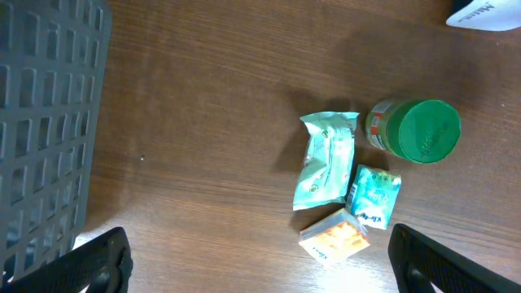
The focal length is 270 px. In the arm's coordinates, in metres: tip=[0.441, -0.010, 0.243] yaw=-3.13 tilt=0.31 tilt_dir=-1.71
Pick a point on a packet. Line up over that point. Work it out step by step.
Packet: pixel (321, 190)
Spot straight below the gripper: (251, 144)
Gap right in the picture ≈ 0.083 m
Gap up in the picture ≈ -0.049 m
Picture right, in the arm's axes = (cos(yaw), sin(yaw)) = (cos(-3.13), sin(-3.13)) = (-1.000, -0.012)
Picture up, in the arm's axes = (-sin(yaw), cos(yaw)) = (0.012, -1.000)
Move = gap right × picture right + gap up × picture up = 0.083 × (-1.000, -0.012) + (-0.049) × (0.012, -1.000) = (-0.084, 0.048) m
New position = tip + move = (0.441, -0.010) + (-0.084, 0.048) = (0.357, 0.038) m
Length of the move = √((-0.084)² + 0.048²) = 0.097 m
Already lined up (within 0.02 m)? 0.097 ≥ 0.02, so no
